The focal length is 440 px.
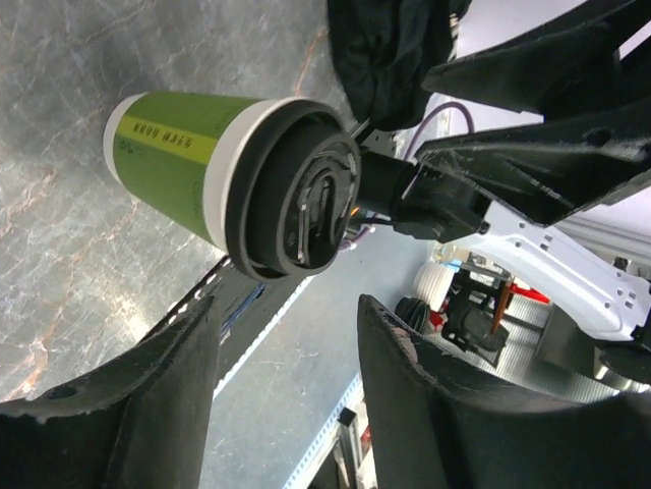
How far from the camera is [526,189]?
0.24 m

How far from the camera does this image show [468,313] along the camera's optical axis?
3.71 metres

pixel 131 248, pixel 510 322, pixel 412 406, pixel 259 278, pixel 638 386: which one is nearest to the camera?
pixel 412 406

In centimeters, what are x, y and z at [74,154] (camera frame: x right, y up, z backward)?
(-13.5, 4.8, -22.5)

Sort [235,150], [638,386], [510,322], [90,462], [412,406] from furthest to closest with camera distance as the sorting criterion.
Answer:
[510,322] > [638,386] > [235,150] > [412,406] > [90,462]

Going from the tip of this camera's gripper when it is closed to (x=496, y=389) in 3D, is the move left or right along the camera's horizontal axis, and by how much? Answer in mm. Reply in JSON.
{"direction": "right", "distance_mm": 40}

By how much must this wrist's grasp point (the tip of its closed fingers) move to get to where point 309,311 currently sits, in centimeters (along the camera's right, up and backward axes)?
(-0.7, -6.2, -38.7)

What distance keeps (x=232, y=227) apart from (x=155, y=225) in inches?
5.31

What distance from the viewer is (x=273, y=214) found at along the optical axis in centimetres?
17.9

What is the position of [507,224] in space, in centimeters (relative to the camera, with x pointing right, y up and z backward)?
(16.8, 1.8, -42.3)

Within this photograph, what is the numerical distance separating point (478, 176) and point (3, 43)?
0.772 ft

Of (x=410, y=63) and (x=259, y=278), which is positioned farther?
(x=410, y=63)

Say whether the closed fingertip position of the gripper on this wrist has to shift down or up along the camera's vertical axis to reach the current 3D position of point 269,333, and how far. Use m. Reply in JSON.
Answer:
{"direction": "down", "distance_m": 0.076}

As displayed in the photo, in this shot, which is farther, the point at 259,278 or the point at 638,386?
the point at 638,386

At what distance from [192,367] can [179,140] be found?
13.0cm

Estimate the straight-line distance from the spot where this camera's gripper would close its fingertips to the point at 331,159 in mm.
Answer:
78

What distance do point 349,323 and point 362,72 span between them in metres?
0.38

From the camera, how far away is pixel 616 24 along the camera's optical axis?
0.692 ft

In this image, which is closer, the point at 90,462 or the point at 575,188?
the point at 90,462

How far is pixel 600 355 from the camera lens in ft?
1.58

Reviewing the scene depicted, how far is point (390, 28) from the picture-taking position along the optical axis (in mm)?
376

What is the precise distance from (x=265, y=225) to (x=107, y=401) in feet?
0.41

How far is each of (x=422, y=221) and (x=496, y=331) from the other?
11.950ft

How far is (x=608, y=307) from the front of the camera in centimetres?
43.6

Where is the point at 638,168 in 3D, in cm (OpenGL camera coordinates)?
(13.3, 3.2, -19.6)

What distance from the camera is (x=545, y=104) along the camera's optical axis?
25.8 cm

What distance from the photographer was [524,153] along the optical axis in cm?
21.7
